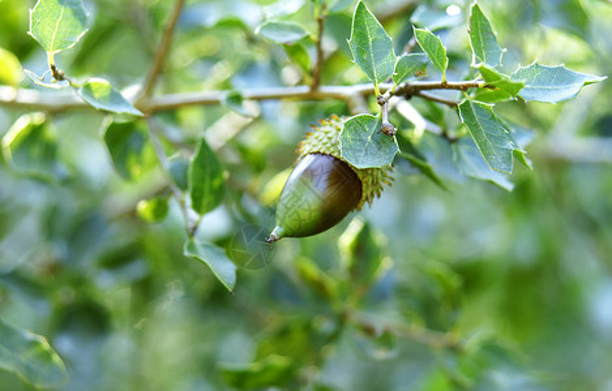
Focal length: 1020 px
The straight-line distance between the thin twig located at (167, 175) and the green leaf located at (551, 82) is 99mm.
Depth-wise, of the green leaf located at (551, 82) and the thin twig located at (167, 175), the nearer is the green leaf.
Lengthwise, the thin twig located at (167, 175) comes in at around 32mm.
